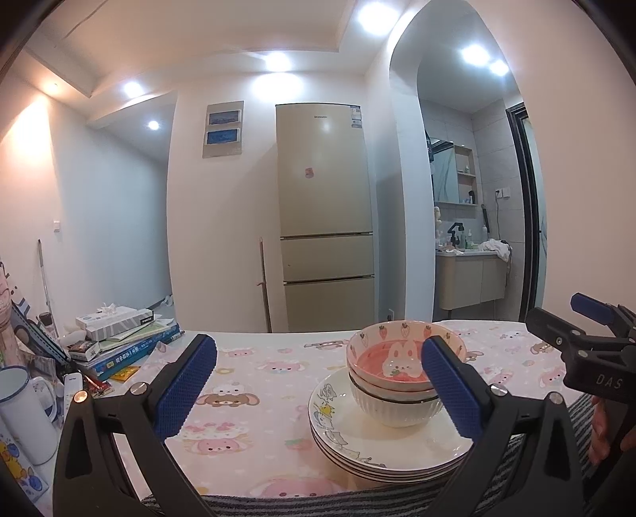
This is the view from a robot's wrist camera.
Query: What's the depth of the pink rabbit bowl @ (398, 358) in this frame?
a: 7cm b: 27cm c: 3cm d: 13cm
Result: b
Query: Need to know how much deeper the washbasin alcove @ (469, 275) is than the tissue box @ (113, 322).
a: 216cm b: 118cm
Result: b
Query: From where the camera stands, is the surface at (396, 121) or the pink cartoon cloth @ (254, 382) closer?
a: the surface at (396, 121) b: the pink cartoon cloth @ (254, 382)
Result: b
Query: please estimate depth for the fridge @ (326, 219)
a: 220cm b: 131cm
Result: b
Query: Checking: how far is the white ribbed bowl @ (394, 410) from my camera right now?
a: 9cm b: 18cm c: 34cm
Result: b
